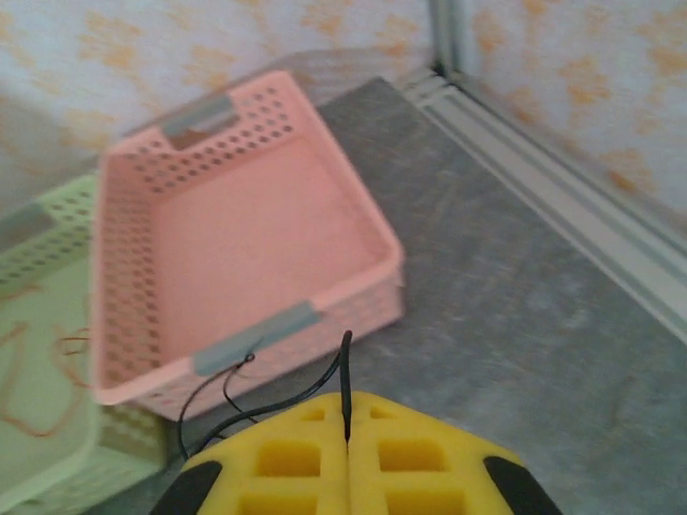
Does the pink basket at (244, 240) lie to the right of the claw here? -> No.
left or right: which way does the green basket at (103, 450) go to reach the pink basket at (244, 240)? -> right
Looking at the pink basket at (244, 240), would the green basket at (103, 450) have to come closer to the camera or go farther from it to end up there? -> farther
